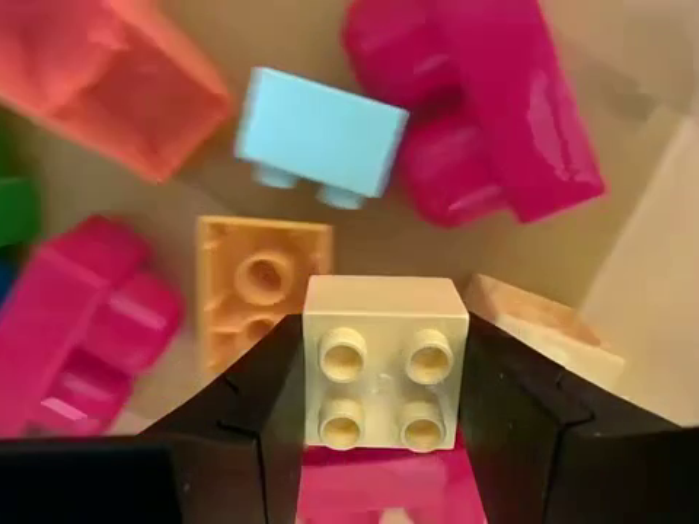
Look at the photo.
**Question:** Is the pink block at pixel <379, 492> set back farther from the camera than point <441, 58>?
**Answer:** Yes.

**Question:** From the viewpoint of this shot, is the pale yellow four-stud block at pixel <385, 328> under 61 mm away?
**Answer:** No.

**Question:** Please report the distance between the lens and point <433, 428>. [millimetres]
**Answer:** 95 mm.

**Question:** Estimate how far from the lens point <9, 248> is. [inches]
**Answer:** 5.6 in.

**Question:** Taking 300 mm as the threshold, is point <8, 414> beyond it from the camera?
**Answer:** No.

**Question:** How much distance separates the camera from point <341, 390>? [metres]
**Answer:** 0.093 m.

